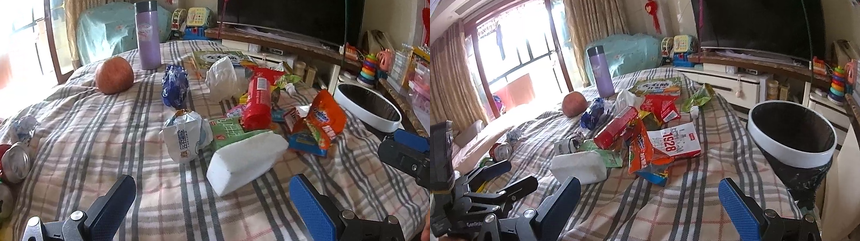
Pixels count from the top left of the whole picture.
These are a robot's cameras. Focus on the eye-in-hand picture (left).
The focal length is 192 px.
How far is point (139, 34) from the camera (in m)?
0.459
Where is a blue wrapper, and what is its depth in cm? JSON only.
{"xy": [175, 86], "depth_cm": 32.0}
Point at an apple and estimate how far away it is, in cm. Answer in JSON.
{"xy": [114, 79], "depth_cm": 37.9}
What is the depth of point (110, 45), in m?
1.298
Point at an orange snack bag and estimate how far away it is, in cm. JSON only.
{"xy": [322, 121], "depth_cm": 22.6}
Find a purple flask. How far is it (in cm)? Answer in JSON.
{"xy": [148, 36], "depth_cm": 46.3}
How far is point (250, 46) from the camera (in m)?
1.412
